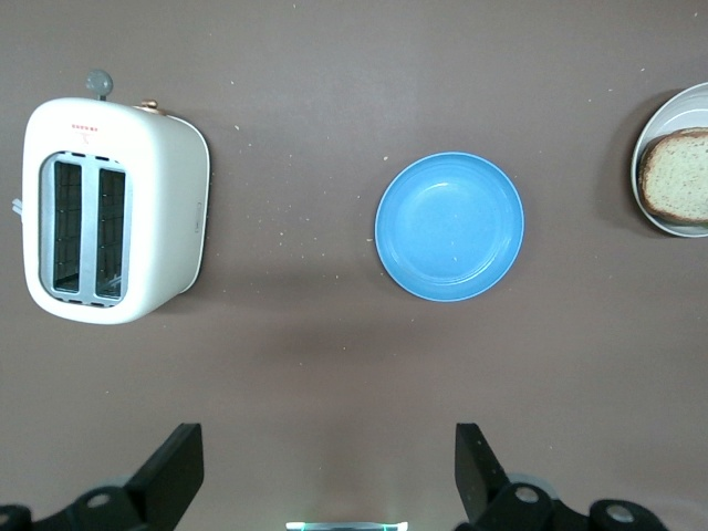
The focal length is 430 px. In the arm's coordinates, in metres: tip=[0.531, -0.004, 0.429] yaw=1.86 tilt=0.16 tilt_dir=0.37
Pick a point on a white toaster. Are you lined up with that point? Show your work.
White toaster: pixel (116, 174)
Spot straight below the gripper: (345, 237)
Gap right in the image ≈ -0.231 m
Gap up in the image ≈ 0.093 m
Image right, in the arm's axes = (cos(yaw), sin(yaw)) = (cos(1.86), sin(1.86)) = (-0.285, 0.958)
Image up, in the arm's axes = (-sin(yaw), cos(yaw)) = (-0.958, -0.285)
Move = gap right × image right + gap up × image up = -0.231 × (-0.285, 0.958) + 0.093 × (-0.958, -0.285) = (-0.023, -0.248) m
Target = tip + move = (0.531, -0.004) + (-0.023, -0.248) = (0.508, -0.252) m
Distance to move = √((-0.023)² + (-0.248)²) = 0.249 m
Lined up (within 0.02 m)? 0.249 ≥ 0.02, so no
